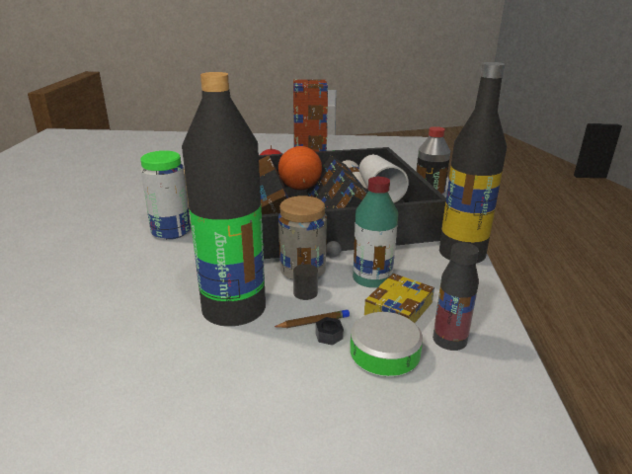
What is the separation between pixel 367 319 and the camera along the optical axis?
612 millimetres

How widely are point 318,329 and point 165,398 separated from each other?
19.5 cm

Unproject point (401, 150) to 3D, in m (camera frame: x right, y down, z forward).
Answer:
(0.225, -0.227, 1.313)

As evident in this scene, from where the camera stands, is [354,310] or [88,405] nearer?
[88,405]

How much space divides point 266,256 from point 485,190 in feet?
1.16

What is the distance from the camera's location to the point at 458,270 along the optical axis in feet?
1.87

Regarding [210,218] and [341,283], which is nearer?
[210,218]

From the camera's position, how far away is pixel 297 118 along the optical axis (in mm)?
1032

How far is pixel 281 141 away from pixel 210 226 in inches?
32.52

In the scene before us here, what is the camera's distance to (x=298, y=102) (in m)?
1.02

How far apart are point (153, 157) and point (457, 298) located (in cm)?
53.2

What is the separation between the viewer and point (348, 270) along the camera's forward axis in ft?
2.56

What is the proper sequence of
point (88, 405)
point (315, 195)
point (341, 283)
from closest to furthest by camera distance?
point (88, 405) → point (341, 283) → point (315, 195)

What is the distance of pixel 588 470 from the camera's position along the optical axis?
1.534ft

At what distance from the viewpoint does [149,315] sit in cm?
67.4

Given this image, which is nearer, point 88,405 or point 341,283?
point 88,405

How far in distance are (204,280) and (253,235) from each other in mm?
88

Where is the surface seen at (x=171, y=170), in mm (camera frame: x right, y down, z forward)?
(-235, -108, 812)

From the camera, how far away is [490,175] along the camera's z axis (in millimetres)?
730

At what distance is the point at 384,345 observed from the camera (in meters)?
0.57

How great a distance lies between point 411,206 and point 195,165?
1.301ft

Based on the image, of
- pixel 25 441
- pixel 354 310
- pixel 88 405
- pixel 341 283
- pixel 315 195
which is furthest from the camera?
pixel 315 195

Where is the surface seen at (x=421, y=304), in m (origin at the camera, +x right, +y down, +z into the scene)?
(0.139, 0.090, 0.662)
